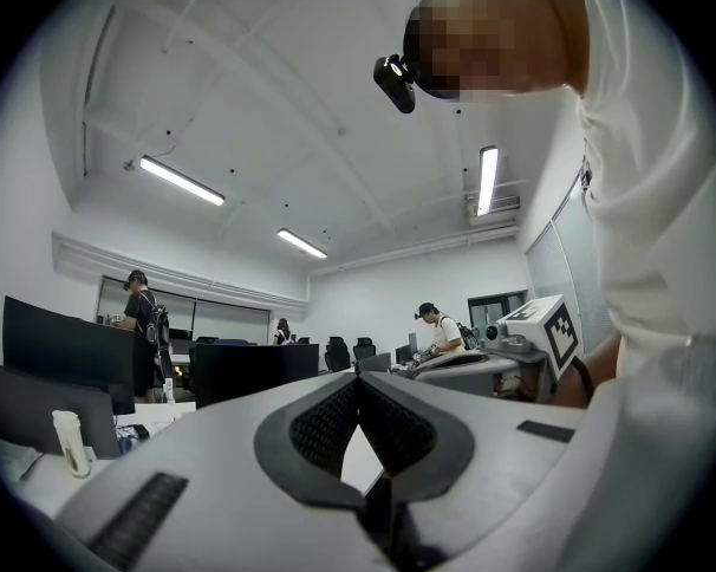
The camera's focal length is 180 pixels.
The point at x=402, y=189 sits 111in from the camera.
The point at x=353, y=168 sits 93in from the camera.
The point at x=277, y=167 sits 85in from the camera.
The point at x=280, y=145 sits 73in from the camera.
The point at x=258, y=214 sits 119in from the camera.
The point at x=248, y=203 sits 105in from the camera.
